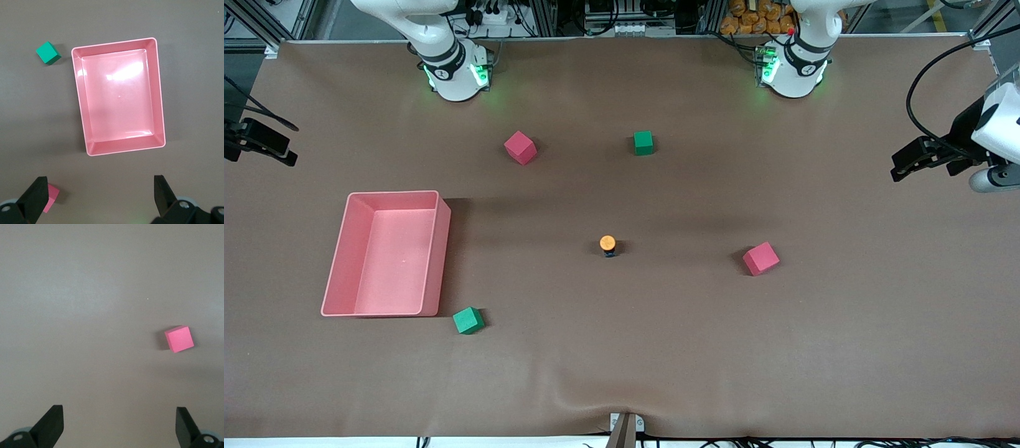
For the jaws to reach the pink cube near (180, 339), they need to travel 14.4 cm right, 4.4 cm up and 37.8 cm forward.
